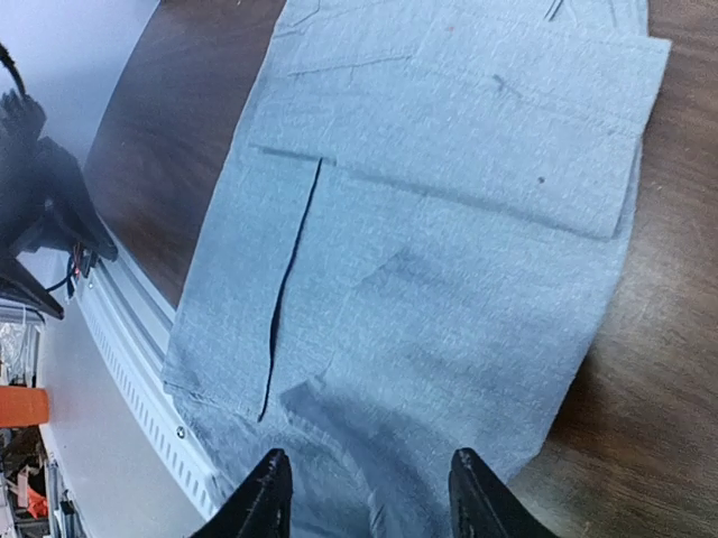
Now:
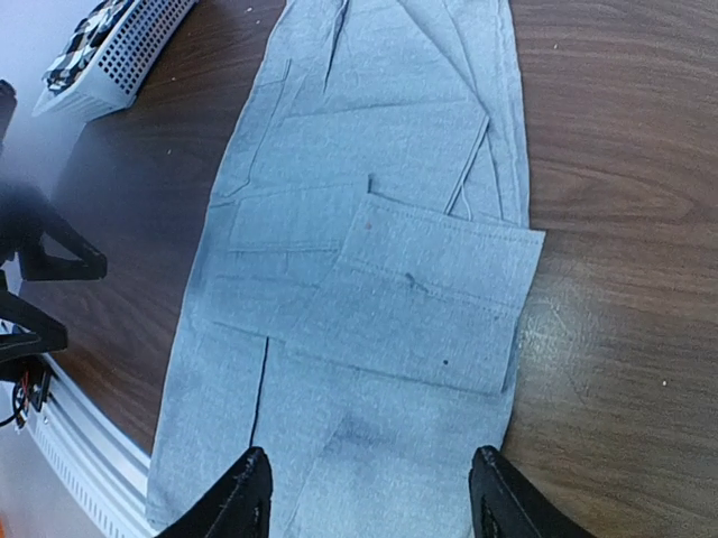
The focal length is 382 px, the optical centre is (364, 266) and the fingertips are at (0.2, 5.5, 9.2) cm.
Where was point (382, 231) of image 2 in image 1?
[467, 33]
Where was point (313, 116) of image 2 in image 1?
out of view
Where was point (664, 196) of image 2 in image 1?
out of view
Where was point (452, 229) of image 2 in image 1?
[554, 34]
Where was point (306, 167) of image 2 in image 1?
out of view
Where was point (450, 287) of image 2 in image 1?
[550, 93]
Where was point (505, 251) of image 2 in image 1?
[621, 59]
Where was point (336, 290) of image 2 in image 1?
[404, 94]
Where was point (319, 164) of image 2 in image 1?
out of view
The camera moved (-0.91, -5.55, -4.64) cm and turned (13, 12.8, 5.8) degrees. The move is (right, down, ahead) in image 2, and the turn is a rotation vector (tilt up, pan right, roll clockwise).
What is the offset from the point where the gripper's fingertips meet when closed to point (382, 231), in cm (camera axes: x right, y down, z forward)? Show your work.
In image 1: (467, 33)
Lens distortion: too large to triangulate
Depth by eye ~ 23.3 cm
Right of the camera = (x - centre x) * depth / focal length = (382 - 364) * 23.3 / 382 = 1.1 cm
Down from the camera = (y - centre y) * depth / focal length = (231 - 266) * 23.3 / 382 = -2.1 cm
From the fingertips = (right, down, depth) - fingertips = (1.1, -2.1, 23.3) - (0.2, 5.5, 9.2) = (0.9, -7.6, 14.1) cm
Between the fingers? no
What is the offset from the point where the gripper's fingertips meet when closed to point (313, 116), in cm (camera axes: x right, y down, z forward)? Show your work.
In image 1: out of view, so can't triangulate
Depth by eye ~ 28.7 cm
Right of the camera ~ -4.1 cm
Down from the camera ~ -12.1 cm
From the fingertips = (right, down, depth) - fingertips = (-4.1, -12.1, 28.7) - (0.2, 5.5, 9.2) = (-4.3, -17.6, 19.5) cm
Between the fingers? no
